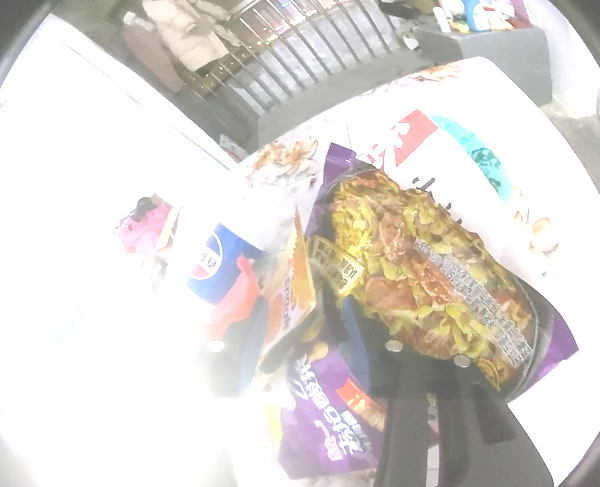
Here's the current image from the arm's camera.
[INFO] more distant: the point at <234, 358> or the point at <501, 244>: the point at <501, 244>
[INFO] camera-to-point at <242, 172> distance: 15 inches
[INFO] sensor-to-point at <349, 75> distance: 58 inches
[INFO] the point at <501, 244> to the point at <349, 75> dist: 78 inches
